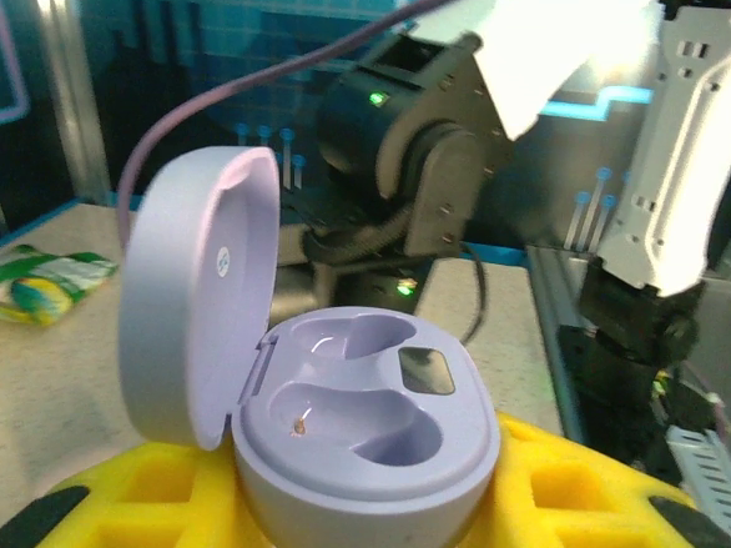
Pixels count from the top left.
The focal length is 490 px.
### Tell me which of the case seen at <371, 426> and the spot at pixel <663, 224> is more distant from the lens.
spot at pixel <663, 224>

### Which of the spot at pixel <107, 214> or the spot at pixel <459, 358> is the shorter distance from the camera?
spot at pixel <459, 358>

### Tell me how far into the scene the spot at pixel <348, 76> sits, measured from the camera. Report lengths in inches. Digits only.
9.1

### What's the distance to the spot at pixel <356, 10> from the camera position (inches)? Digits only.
24.8

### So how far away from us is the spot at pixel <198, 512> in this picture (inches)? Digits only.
2.3

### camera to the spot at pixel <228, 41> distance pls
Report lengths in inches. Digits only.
26.7

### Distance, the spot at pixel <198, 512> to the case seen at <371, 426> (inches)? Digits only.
1.0

